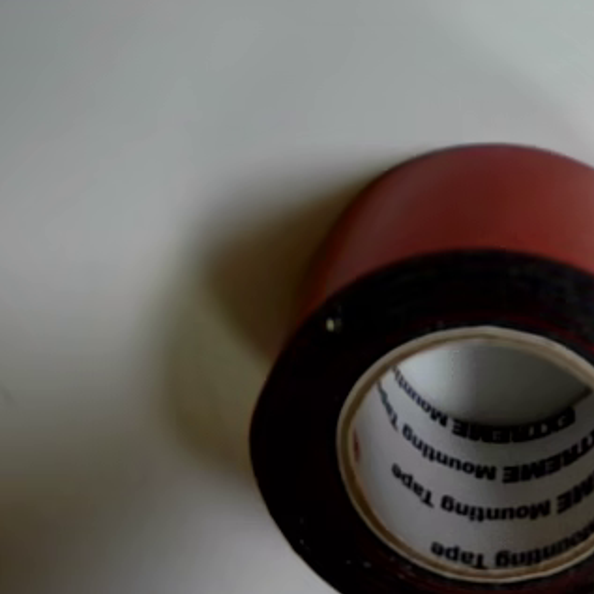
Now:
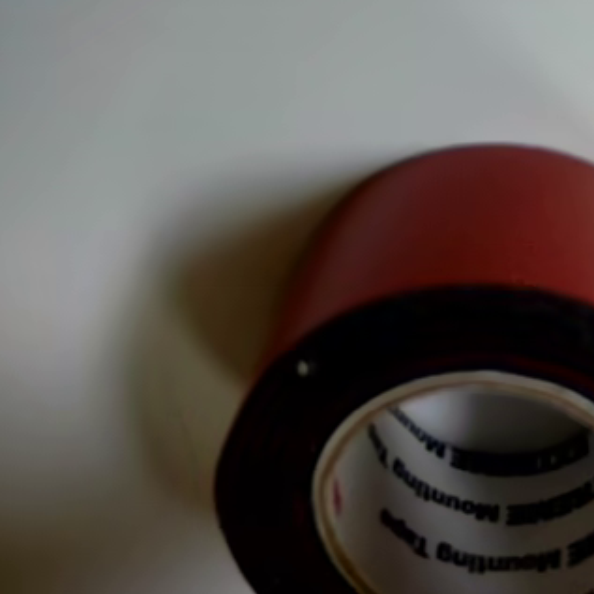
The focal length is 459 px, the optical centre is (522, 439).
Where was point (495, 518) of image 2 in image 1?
[493, 476]
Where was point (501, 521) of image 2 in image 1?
[498, 479]
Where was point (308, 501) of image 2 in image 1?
[333, 444]
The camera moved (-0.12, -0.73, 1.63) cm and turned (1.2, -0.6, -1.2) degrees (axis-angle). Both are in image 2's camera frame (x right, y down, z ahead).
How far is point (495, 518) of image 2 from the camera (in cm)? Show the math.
Same point in image 1: (493, 476)
Lens distortion: small
With the camera's turn undone = (493, 476) rotated by (-1.2, 0.6, 1.2) degrees = (497, 485)
Parallax in y = 485 - 518 = -33 px
Pixels from centre = 485 - 439 = 46 px
Depth = (focal length × move down - pixels from centre × move ahead) / parallax = (459 × (-0.73) - 46 × 1.63) / (-33) = (-335.07 - 74.98) / (-33) = -410.05 / (-33) = 12.4 cm
